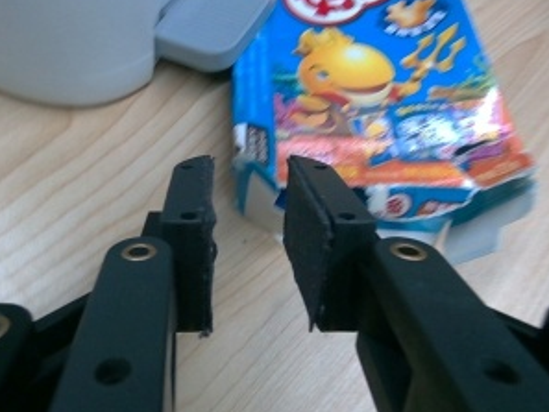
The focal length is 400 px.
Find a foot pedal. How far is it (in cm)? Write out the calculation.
Pixel: (219, 26)
Edges: (156, 25), (259, 25)
Span in the image = 259 − 156 = 103 px
Physical span ≈ 4.7 cm
Depth = focal length × physical span / span in the image = 400 × 4.7 / 103 = 18.3 cm
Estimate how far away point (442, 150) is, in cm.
15.3
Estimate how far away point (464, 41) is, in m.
0.174
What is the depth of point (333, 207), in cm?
8.5
